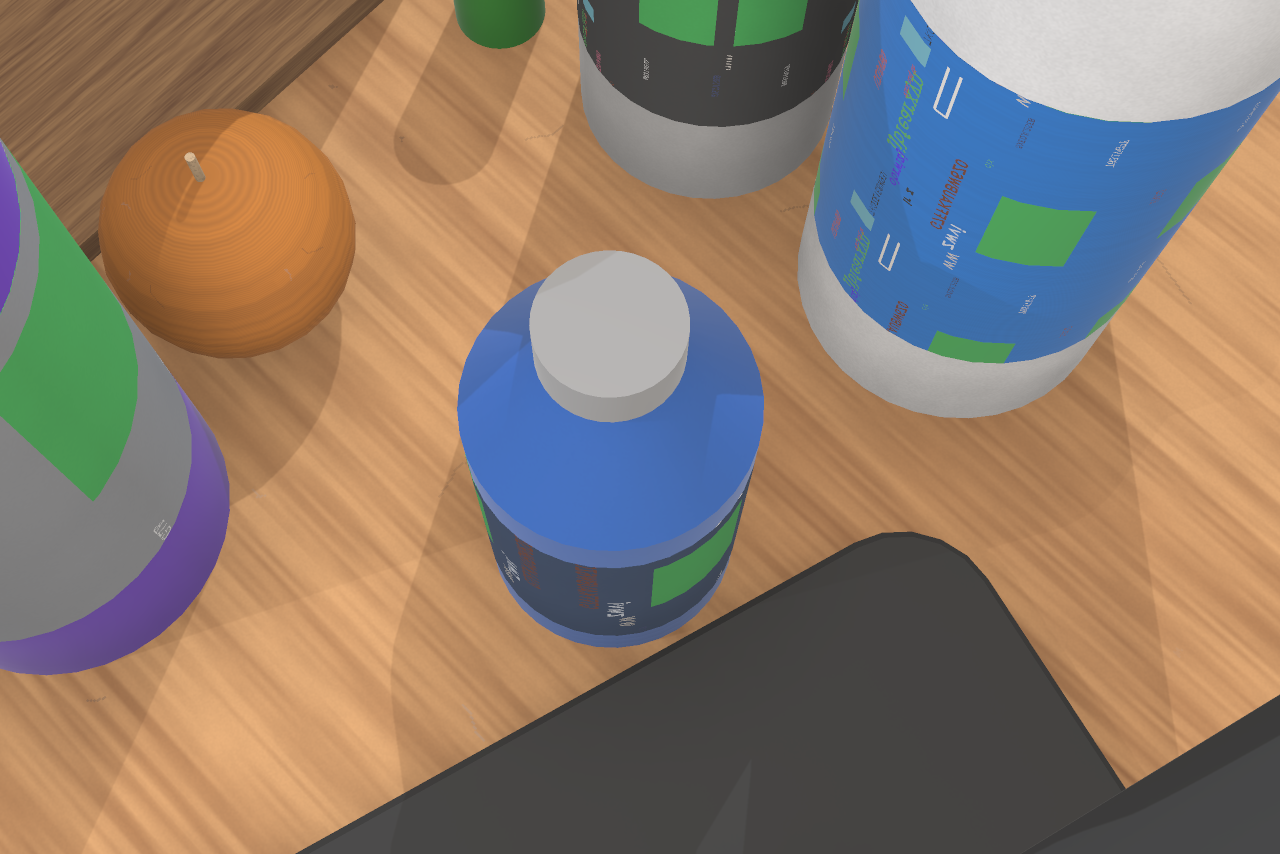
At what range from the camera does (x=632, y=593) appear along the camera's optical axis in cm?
34.9

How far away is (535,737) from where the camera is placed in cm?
38.5

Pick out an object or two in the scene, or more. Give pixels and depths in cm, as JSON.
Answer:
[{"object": "bottle", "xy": [611, 446], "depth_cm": 29.9}]

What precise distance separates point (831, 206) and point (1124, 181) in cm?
9.2

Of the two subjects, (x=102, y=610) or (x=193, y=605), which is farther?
(x=193, y=605)

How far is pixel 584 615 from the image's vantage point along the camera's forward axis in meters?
0.371

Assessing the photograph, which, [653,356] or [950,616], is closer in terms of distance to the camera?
[653,356]

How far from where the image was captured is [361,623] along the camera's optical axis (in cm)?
40.4

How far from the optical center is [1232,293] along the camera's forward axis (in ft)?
1.445

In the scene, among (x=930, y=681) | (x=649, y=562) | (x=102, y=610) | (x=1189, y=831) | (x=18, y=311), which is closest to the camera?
(x=1189, y=831)

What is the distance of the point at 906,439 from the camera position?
1.391ft

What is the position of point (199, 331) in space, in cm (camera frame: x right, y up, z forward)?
(-11.2, 2.4, 39.0)

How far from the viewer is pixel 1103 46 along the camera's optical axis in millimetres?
261

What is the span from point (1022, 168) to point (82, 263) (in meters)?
0.189

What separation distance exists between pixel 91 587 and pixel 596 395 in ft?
0.474

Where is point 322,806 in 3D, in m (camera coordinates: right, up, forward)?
(-0.080, -0.096, 0.388)

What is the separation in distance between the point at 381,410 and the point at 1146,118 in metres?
0.225

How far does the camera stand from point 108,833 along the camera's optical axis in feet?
1.263
